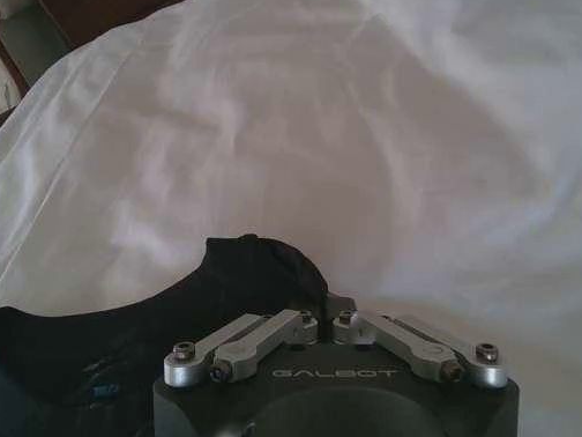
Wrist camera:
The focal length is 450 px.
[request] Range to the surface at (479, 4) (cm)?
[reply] Approx. 36.4 cm.
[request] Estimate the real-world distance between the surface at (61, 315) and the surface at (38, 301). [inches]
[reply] Approx. 1.4 in.
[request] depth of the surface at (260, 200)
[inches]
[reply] Approx. 12.0 in.
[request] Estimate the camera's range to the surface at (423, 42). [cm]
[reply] Approx. 37.1 cm.
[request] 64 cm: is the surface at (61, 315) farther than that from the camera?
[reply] No.
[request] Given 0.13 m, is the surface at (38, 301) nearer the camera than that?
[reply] No.
